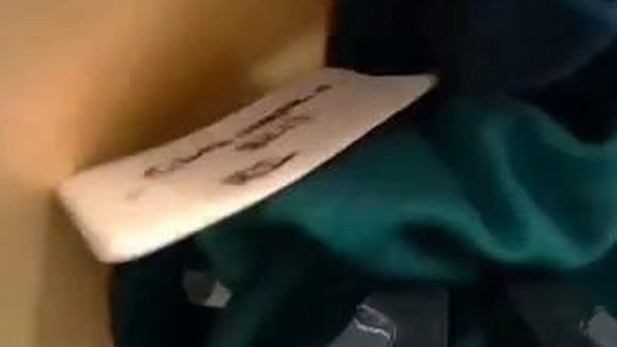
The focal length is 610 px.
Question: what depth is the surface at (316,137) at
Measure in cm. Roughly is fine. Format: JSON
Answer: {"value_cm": 9}

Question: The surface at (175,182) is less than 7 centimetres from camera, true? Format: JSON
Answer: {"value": false}

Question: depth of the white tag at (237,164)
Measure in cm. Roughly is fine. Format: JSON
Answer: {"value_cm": 9}

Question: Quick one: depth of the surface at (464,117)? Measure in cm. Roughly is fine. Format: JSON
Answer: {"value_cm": 9}

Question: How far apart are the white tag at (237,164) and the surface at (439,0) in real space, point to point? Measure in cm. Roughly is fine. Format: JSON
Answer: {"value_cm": 4}

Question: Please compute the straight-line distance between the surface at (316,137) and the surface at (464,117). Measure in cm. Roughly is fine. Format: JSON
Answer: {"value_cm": 2}

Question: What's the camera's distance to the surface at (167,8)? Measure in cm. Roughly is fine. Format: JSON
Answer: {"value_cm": 8}

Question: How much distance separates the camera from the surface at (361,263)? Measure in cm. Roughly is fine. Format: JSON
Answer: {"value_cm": 9}

